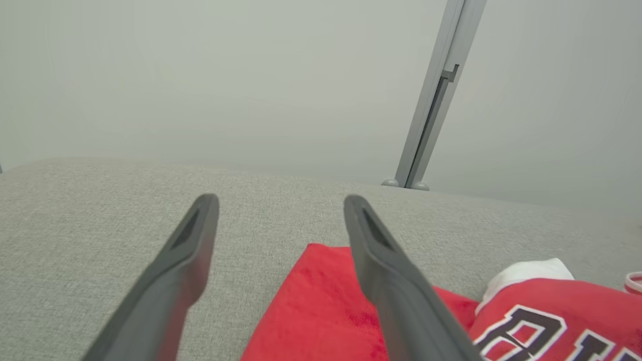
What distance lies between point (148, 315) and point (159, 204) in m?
0.297

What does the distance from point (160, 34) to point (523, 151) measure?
788 mm

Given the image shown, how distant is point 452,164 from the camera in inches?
29.86

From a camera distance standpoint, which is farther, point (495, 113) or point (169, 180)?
point (495, 113)

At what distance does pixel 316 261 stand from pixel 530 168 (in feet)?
2.364

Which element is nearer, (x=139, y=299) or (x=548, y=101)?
(x=139, y=299)

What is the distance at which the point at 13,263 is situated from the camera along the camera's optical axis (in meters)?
0.228

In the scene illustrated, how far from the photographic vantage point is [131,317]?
6.0cm

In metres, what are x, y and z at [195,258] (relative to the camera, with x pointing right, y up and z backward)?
(-0.031, -0.019, -0.078)

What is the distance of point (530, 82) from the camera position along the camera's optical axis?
678 mm

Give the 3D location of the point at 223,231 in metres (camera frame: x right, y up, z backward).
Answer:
(-0.091, -0.048, -0.299)

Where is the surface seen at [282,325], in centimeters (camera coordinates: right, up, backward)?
(-2.3, -8.8, -19.6)

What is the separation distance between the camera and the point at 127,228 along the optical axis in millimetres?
284

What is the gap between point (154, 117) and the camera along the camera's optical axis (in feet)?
2.214

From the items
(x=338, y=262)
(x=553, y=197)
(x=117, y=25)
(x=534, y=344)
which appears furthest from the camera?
(x=553, y=197)

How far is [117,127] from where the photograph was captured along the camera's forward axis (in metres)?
0.680

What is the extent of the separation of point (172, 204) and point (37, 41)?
1.879 feet

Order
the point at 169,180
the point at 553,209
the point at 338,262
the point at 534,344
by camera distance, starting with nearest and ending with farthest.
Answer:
1. the point at 534,344
2. the point at 338,262
3. the point at 169,180
4. the point at 553,209

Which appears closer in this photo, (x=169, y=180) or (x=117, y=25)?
(x=169, y=180)

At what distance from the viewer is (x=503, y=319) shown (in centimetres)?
19.5

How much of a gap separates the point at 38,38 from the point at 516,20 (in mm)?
915

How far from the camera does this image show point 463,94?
68.4 cm

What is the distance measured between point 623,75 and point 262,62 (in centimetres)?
71.1
